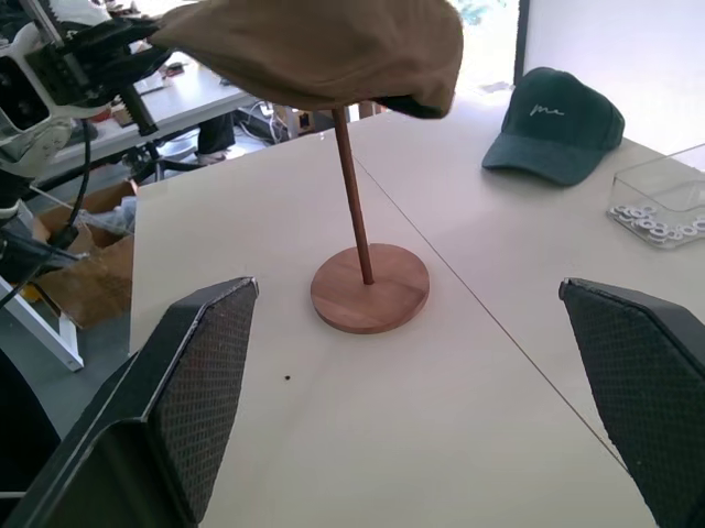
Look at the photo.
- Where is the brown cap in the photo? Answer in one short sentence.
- The brown cap is on top of the wooden stand.
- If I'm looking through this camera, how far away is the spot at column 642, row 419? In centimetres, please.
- 7.4 cm
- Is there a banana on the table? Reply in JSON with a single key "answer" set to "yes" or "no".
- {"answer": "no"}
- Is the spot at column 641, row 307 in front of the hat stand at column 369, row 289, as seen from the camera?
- yes
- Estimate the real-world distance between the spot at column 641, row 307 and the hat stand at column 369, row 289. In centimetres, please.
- 42.4 cm
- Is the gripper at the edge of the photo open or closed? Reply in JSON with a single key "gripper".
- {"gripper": "open"}
